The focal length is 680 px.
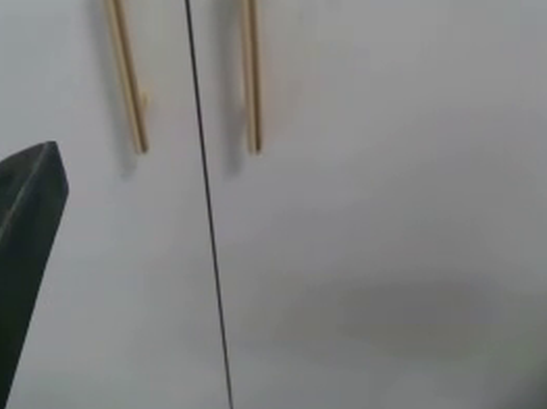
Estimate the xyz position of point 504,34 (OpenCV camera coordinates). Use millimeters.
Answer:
(149, -110, 436)

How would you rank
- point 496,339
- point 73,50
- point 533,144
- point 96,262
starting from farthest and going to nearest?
point 496,339
point 96,262
point 533,144
point 73,50

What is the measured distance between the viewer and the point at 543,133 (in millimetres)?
496

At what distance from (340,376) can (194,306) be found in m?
0.194

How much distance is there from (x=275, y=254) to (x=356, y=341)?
0.514 ft

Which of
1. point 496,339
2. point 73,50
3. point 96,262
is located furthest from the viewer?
point 496,339

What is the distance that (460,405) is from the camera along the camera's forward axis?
0.778 m

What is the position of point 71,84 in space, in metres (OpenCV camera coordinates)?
(-0.134, -0.080, 0.449)

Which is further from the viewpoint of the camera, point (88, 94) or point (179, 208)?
point (179, 208)

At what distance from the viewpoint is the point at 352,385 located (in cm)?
73.7

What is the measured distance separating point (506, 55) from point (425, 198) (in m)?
0.135

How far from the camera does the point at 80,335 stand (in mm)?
650

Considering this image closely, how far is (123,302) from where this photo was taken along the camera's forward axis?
2.023ft

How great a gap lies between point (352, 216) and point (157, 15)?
228 millimetres

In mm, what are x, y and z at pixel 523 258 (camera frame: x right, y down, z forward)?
(218, 47, 595)

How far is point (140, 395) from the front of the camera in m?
0.734

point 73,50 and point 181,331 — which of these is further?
point 181,331

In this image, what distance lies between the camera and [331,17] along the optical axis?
42.3 cm

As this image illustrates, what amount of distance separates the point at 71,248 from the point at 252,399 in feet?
0.978

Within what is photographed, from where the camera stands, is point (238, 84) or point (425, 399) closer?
point (238, 84)

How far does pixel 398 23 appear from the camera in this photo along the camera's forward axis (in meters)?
0.428

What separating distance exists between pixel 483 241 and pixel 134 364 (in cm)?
36.3

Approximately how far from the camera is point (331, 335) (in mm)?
667
